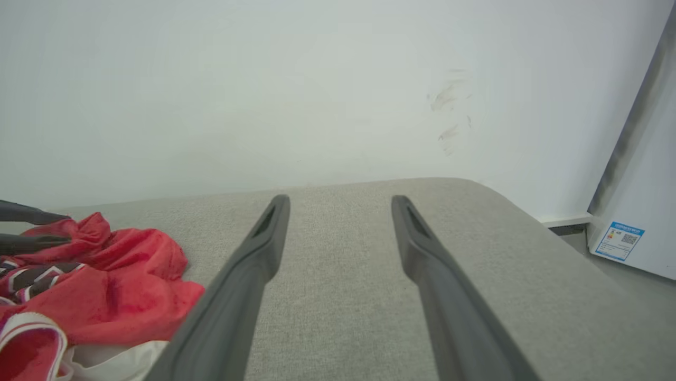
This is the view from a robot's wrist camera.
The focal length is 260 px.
What's the z-distance of pixel [106, 172] from the camera? No need to be exact. Tell me briefly.
Answer: The camera depth at pixel [106, 172] is 60cm.
What's the z-distance of pixel [602, 254] from the camera? No need to be exact. Tell me briefly.
Answer: The camera depth at pixel [602, 254] is 70cm.
What's the z-distance of pixel [419, 37] from the camera? No need to be exact. Tell me briefly.
Answer: The camera depth at pixel [419, 37] is 53cm.
What's the z-distance of pixel [555, 59] from the camera? No need to be exact. Tell me briefly.
Answer: The camera depth at pixel [555, 59] is 57cm.
What's the z-distance of the pale wall at [264, 79] from the camera? No need to be exact. Tell me briefly.
Answer: The camera depth at the pale wall at [264, 79] is 54cm.
What's the z-distance of pixel [437, 333] from the camera? No need to be exact. Tell me briefly.
Answer: The camera depth at pixel [437, 333] is 7cm.
depth of pixel [137, 225]
No need to be exact. Tell me briefly.
Answer: The camera is separated from pixel [137, 225] by 36cm.
